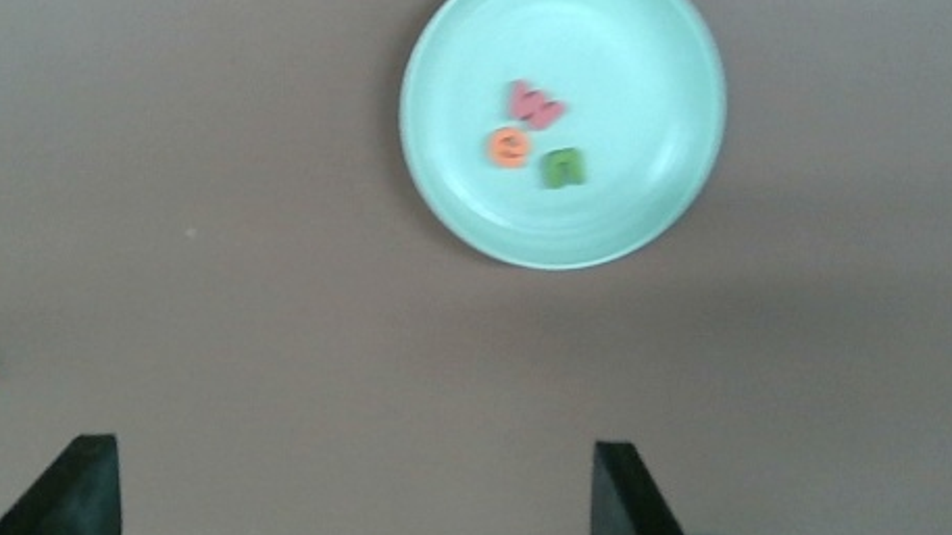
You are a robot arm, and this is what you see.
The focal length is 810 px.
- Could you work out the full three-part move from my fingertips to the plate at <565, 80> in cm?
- right 10.9 centimeters, up 7.3 centimeters, forward 35.7 centimeters
